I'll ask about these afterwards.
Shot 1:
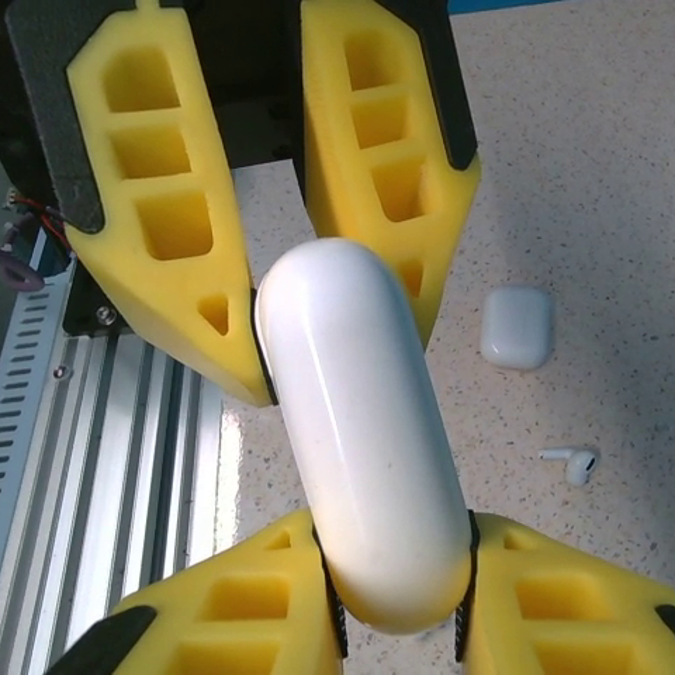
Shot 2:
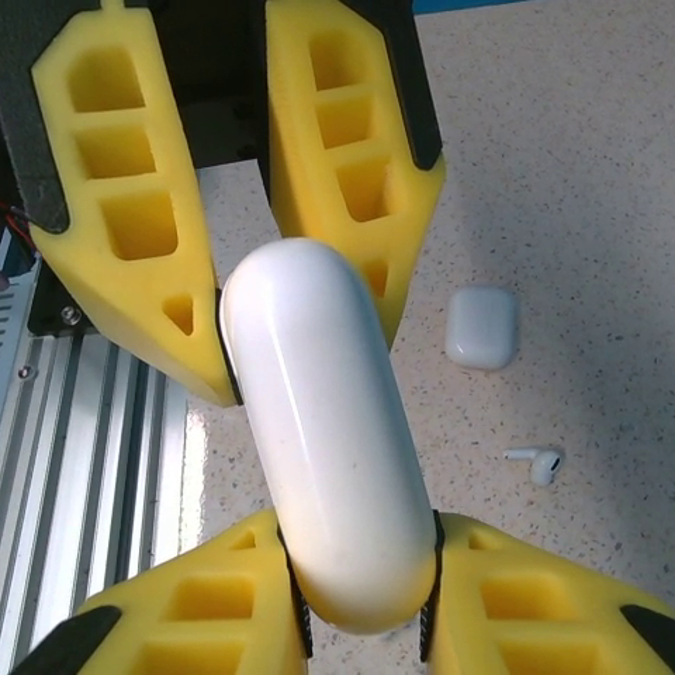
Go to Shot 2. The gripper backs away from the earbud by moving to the left.
